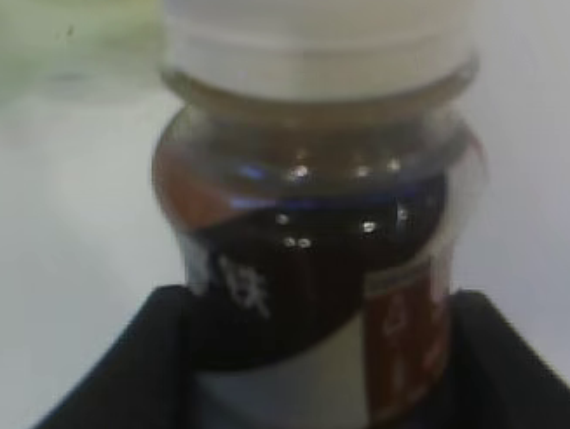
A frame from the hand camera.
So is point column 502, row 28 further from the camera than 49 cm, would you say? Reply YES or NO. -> NO
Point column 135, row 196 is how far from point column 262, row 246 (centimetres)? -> 21.0 cm
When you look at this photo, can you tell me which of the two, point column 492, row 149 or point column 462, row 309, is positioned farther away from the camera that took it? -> point column 492, row 149
